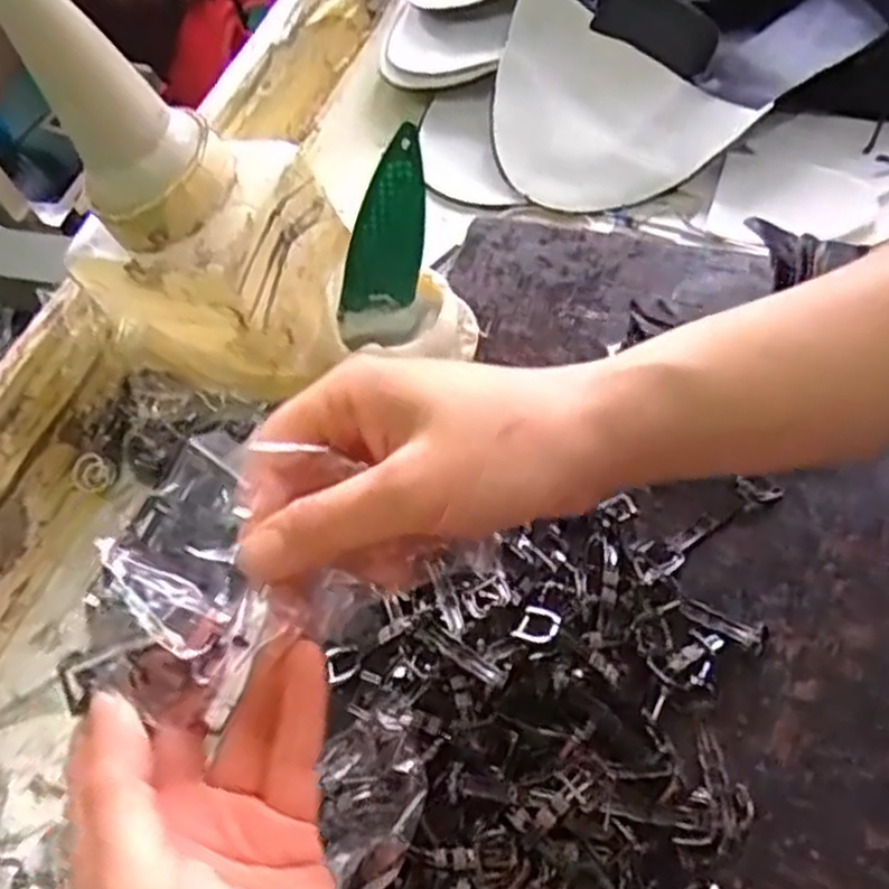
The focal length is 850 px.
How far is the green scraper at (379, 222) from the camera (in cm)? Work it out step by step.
Edges: (405, 122), (394, 345)
Real span ~ 11.2 cm
Span in the image = sqrt((405 - 394)**2 + (345 - 122)**2) = 223 px
Distance = focal length * real span / span in the image = 850 * 11.2 / 223 = 42.7 cm
